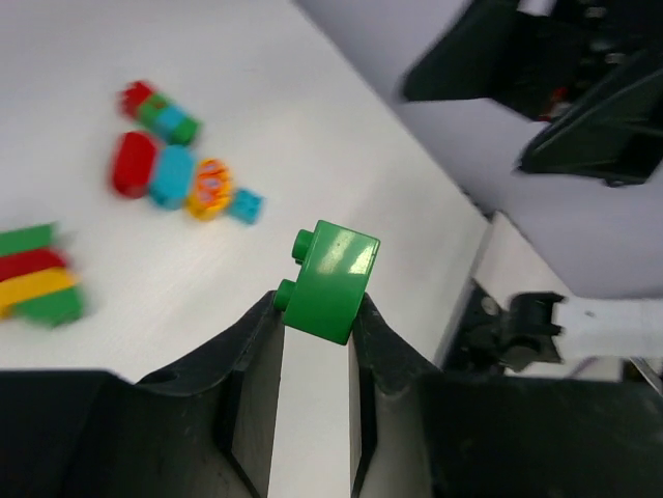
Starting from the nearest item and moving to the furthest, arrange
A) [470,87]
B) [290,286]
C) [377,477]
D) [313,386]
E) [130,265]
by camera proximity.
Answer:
[377,477], [290,286], [470,87], [130,265], [313,386]

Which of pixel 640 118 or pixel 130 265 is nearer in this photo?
pixel 640 118

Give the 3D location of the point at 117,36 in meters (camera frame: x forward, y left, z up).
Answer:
(0.461, 0.242, 0.252)

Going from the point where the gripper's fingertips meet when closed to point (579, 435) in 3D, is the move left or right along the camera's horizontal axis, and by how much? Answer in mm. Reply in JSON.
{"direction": "right", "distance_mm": 25}

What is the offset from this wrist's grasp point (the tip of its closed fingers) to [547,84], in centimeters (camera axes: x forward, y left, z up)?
(6.5, -12.3, 10.8)

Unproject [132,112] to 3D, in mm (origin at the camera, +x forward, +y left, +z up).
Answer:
(421, 205, 150)

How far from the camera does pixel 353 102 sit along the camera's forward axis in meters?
0.650

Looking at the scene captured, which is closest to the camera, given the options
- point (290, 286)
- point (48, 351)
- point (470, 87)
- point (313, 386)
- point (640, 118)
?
point (290, 286)

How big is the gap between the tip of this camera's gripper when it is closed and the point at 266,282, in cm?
32.2

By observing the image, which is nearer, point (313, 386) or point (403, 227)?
point (313, 386)

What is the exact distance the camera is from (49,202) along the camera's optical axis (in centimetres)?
36.9

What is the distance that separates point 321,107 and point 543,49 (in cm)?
42.9

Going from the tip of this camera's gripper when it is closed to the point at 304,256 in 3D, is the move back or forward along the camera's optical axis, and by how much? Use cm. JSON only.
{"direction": "back", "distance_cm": 2.4}

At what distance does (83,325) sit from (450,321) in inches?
18.67

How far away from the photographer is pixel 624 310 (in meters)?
0.435

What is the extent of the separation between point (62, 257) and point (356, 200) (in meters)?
0.371

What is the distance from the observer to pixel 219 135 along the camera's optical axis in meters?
0.493

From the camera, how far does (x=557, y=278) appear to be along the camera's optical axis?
81.3cm

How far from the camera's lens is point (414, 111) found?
721mm

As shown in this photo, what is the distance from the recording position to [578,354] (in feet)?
1.500

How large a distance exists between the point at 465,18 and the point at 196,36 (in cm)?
43.7

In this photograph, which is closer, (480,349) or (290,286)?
(290,286)

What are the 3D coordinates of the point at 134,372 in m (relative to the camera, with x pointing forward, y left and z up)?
(0.363, 0.175, -0.106)

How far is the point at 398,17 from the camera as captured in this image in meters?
0.627

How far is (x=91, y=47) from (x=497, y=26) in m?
0.434

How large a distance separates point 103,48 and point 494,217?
0.669 meters

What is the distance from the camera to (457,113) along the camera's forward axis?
0.686m
